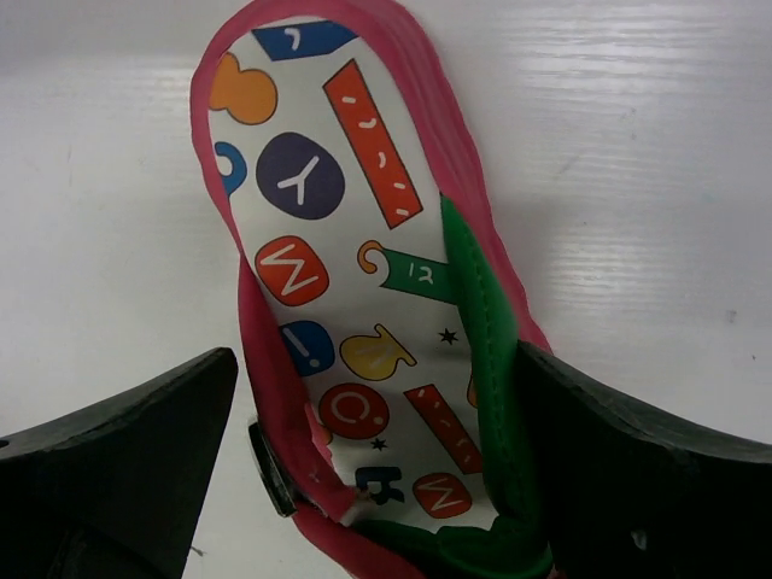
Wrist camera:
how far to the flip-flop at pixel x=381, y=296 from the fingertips The straight-line distance between the gripper tips and the flip-flop at pixel x=381, y=296 is 2.7 cm.
